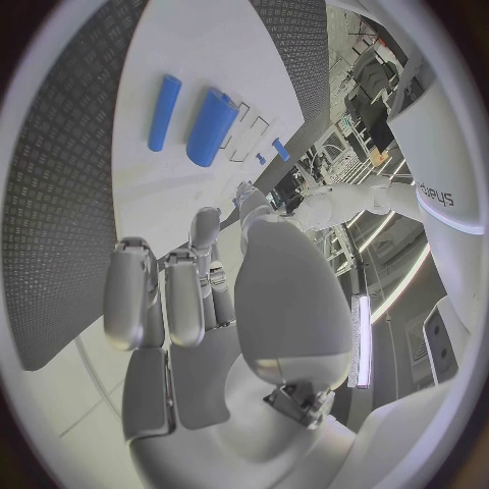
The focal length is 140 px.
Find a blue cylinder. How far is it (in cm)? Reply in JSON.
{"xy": [218, 112], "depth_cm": 9.8}
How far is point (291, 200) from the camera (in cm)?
163.0
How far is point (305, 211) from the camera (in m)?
0.39
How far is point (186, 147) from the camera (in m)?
0.13
